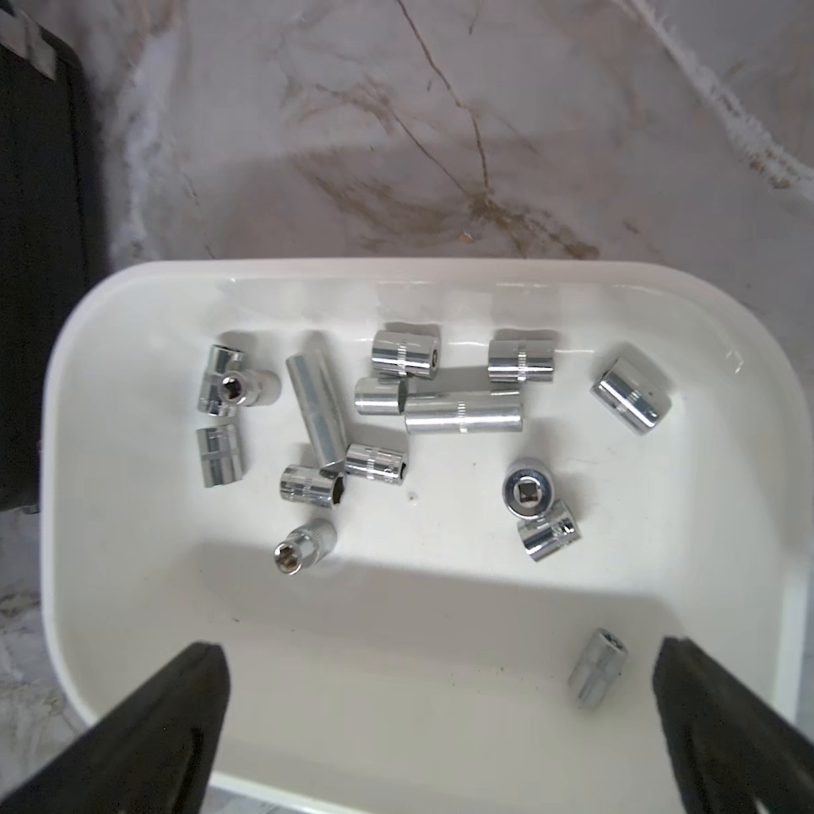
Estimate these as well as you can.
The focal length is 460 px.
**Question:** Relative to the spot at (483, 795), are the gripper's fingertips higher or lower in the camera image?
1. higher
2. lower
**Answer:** 1

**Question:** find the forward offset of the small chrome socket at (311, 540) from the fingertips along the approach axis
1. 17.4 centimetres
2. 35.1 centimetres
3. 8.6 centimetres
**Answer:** 3

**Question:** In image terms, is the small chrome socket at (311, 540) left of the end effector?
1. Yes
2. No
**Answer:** 1

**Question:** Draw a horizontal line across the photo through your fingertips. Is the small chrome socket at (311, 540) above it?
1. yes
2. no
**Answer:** 1

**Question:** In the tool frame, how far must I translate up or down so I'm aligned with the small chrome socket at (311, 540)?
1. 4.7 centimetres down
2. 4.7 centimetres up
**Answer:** 1

